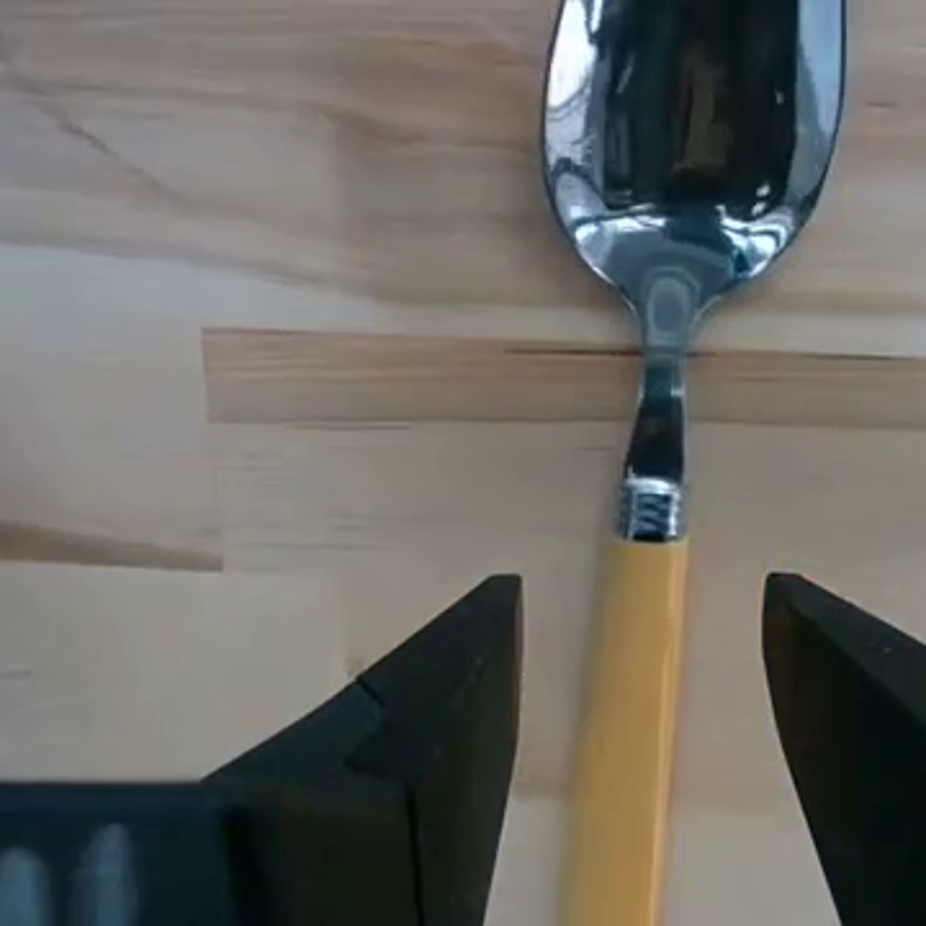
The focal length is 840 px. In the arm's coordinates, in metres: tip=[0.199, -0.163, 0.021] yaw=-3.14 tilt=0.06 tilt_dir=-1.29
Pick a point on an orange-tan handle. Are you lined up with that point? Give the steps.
Orange-tan handle: at (641, 644)
Spot straight below the gripper: (641, 536)
Gap right in the image ≈ 0.001 m
Gap up in the image ≈ -0.020 m
Image right, in the arm's axes = (cos(yaw), sin(yaw)) = (cos(-3.14), sin(-3.14)) = (-1.000, -0.002)
Image up, in the arm's axes = (-sin(yaw), cos(yaw)) = (0.002, -1.000)
Move = gap right × image right + gap up × image up = 0.001 × (-1.000, -0.002) + (-0.020) × (0.002, -1.000) = (-0.001, 0.020) m
New position = tip + move = (0.199, -0.163) + (-0.001, 0.020) = (0.198, -0.143) m
Length of the move = √((-0.001)² + 0.020²) = 0.02002 m
Lined up (within 0.02 m)? 0.02002 ≥ 0.02, so no
